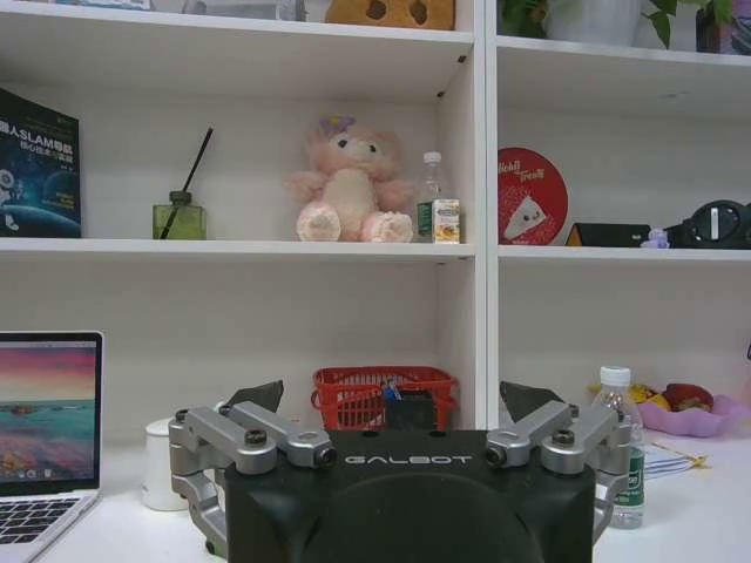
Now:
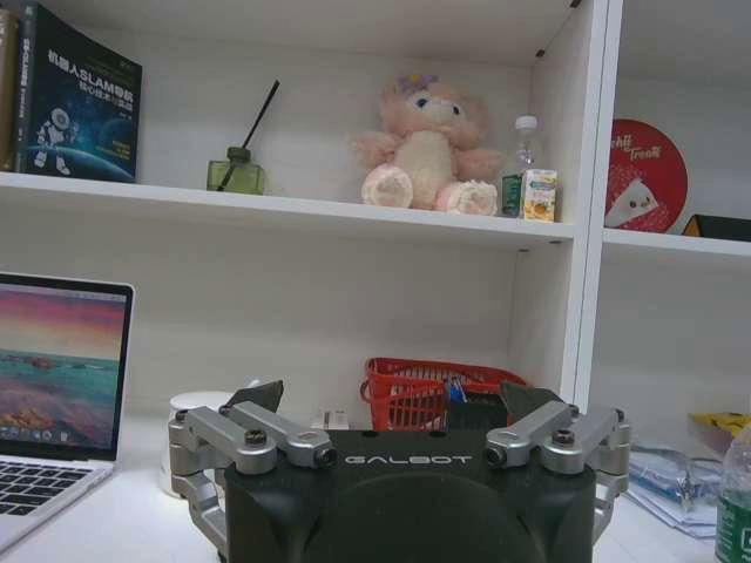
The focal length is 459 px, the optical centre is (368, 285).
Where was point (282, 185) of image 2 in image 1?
[222, 222]
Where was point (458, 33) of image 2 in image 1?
[368, 81]
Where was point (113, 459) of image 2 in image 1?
[96, 487]
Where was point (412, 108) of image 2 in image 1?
[335, 149]
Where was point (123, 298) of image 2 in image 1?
[93, 343]
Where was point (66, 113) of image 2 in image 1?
[10, 172]
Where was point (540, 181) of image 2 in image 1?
[446, 208]
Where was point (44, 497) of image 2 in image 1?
[42, 526]
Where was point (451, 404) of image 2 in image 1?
[387, 402]
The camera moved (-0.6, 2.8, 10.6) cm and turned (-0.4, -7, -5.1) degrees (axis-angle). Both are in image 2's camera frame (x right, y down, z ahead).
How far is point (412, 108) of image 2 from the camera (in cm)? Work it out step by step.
Match in image 1: (335, 149)
Lens distortion: small
Corrected for the turn = (335, 149) rotated by (0.4, 7, 5.1) degrees = (403, 146)
Parallax in y = 146 - 108 = 38 px
Pixels from centre = 146 - 285 = -139 px
Depth = (focal length * move down - pixels from centre * move ahead) / parallax = (459 * 2.8 - (-139) * 10.6) / 38 = (1285.2 - (-1473.4)) / 38 = 2758.6 / 38 = 72.6 cm
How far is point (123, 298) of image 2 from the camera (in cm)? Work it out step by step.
Match in image 1: (93, 343)
Lens distortion: small
Corrected for the turn = (93, 343) rotated by (0.4, 7, 5.1) degrees = (161, 316)
Parallax in x = 161 - 123 = 38 px
Pixels from centre = 161 - 368 = -207 px
Depth = (focal length * move right - pixels from centre * move ahead) / parallax = (459 * (-0.6) - (-207) * 10.6) / 38 = (-275.4 - (-2194.2)) / 38 = 1918.8 / 38 = 50.5 cm
